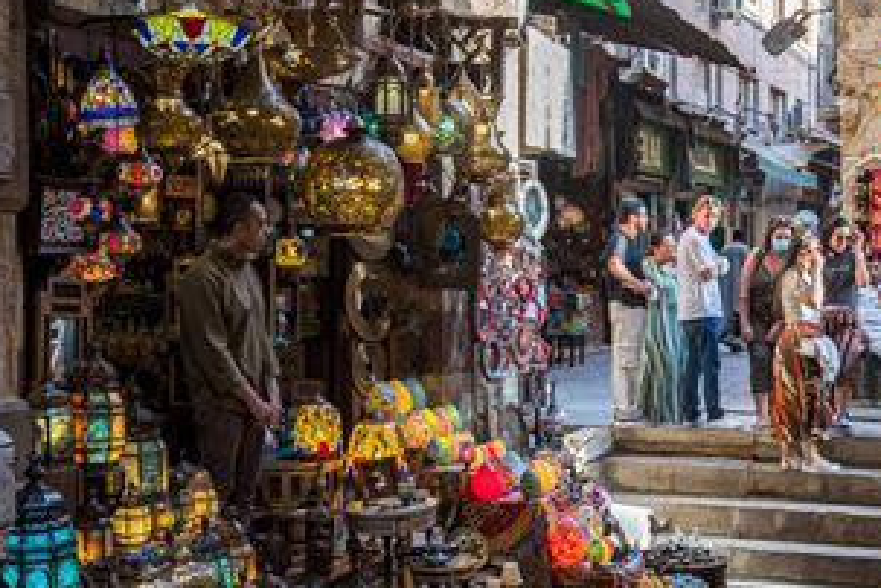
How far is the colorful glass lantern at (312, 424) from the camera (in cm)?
602.7
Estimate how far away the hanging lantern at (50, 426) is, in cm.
458.6
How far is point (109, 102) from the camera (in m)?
4.668
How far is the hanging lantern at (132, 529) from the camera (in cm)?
461.7
